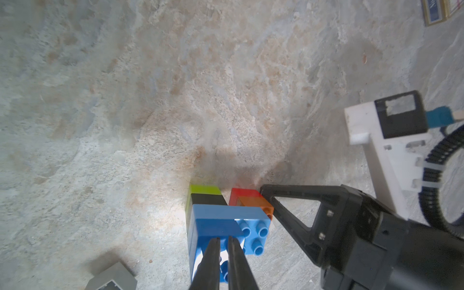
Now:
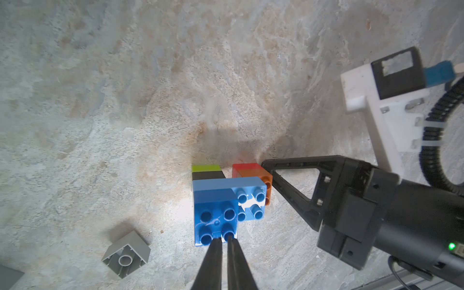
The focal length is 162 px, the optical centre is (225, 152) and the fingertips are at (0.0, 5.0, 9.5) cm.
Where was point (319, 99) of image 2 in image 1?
[317, 127]
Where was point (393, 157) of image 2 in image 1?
[397, 198]
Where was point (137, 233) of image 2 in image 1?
[123, 264]
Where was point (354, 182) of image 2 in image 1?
[358, 219]
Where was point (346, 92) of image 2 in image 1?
[350, 127]
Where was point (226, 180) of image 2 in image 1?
[227, 208]
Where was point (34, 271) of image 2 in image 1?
out of view
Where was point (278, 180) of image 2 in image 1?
[278, 207]
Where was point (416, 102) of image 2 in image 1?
[418, 143]
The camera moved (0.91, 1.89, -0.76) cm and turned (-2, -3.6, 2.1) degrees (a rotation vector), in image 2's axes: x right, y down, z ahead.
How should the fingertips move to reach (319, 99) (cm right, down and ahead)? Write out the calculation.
Match in image 1: (317, 127)
Lens distortion: small, but non-square pixels can throw off triangulation
Estimated depth ≈ 19.2 cm
Right of the camera ≈ 11.2 cm
Down from the camera ≈ -5.8 cm
From the fingertips = (right, down, depth) - fingertips = (11.2, -5.8, 19.2) - (0.0, 5.0, 9.5) = (11.2, -10.8, 9.7) cm
Between the fingers? no
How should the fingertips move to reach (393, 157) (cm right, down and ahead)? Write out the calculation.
Match in image 1: (397, 198)
Lens distortion: small, but non-square pixels can throw off triangulation
Estimated depth ≈ 11.5 cm
Right of the camera = (x - centre x) * depth / focal length = (393 - 225) * 11.5 / 162 = 11.9 cm
Down from the camera = (y - centre y) * depth / focal length = (157 - 152) * 11.5 / 162 = 0.4 cm
From the fingertips = (right, down, depth) - fingertips = (11.9, 0.4, 11.5) - (0.0, 5.0, 9.5) = (11.9, -4.6, 2.0) cm
Between the fingers? no
